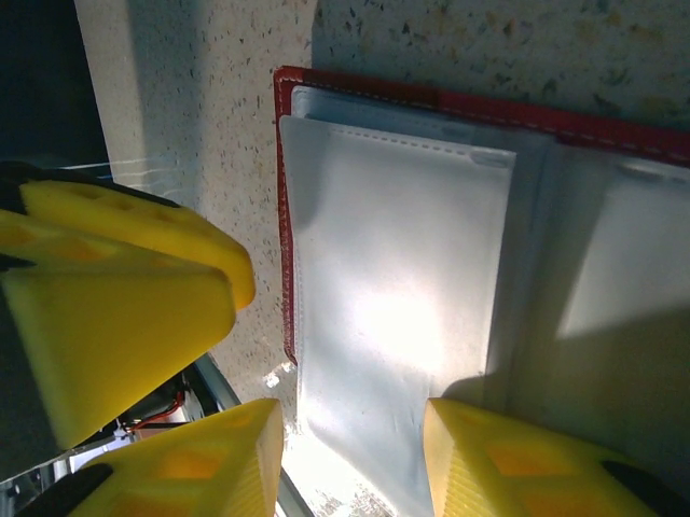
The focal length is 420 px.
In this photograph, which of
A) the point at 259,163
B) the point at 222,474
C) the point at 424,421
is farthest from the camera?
the point at 259,163

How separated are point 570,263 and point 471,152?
2.4 cm

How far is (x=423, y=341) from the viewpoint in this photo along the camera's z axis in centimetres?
9.0

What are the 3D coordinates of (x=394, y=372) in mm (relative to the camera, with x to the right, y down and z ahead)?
(11, 26, 100)

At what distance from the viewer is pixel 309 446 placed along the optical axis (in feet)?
0.613

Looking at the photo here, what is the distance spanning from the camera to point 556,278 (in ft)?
0.234

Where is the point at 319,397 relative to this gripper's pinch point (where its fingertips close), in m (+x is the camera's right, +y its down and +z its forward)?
(-0.010, 0.006, 0.035)

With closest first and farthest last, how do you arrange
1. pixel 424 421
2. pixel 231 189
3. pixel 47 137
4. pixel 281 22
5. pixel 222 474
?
pixel 222 474, pixel 424 421, pixel 281 22, pixel 231 189, pixel 47 137

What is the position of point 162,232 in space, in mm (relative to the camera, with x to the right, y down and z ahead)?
(-47, -8, 107)

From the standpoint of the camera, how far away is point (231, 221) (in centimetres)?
20.1

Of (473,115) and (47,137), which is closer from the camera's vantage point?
(473,115)

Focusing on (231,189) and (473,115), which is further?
(231,189)

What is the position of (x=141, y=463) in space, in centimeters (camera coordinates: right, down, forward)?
(-3.1, 3.1, 6.4)

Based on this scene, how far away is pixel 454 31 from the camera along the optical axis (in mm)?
76

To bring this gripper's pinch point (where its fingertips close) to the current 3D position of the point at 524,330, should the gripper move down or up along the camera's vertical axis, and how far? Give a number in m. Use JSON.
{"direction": "up", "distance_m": 0.022}

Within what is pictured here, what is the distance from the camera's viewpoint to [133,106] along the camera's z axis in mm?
329

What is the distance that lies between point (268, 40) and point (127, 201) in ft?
0.216

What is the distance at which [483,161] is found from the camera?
0.069 m

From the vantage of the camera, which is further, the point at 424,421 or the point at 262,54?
the point at 262,54

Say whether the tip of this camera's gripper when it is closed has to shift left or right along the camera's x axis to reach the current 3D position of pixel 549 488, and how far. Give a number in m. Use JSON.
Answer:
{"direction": "right", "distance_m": 0.026}

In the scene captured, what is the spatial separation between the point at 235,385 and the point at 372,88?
226 millimetres

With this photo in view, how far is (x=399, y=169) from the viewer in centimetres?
8.1

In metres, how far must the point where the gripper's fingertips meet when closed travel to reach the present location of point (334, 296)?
0.030

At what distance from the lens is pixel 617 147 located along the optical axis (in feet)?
0.194

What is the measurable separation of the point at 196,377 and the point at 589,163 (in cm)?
36.8

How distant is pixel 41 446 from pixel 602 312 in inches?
3.91

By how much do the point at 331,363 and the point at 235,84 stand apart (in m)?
0.111
